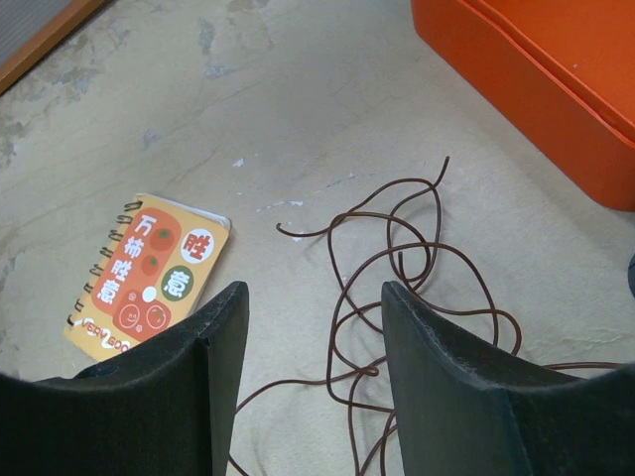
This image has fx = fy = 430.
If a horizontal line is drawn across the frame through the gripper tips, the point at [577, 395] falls below it.
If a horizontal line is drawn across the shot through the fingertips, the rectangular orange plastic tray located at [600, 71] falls above it.
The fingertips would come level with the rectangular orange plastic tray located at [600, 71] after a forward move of 0.130 m.
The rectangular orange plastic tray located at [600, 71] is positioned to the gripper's right.
